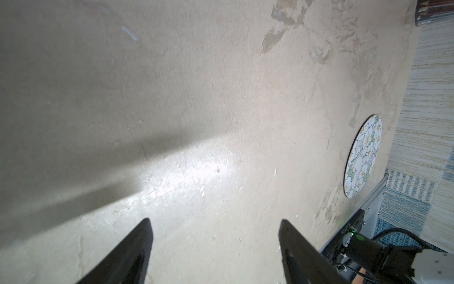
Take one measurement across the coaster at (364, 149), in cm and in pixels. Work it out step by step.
True size ~ 17.6 cm
Edge pixels: (349, 197), (376, 115)
Size in the image = sqrt((376 - 349)**2 + (197 - 115)**2) = 86 px
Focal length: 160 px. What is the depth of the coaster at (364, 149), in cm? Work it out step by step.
Depth = focal length * true size / size in the image = 160 * 17.6 / 86 = 32.7 cm
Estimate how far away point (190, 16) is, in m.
0.104
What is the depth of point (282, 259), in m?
0.090
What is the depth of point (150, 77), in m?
0.100
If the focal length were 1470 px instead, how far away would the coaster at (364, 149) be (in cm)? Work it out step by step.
Depth = focal length * true size / size in the image = 1470 * 17.6 / 86 = 300.8 cm
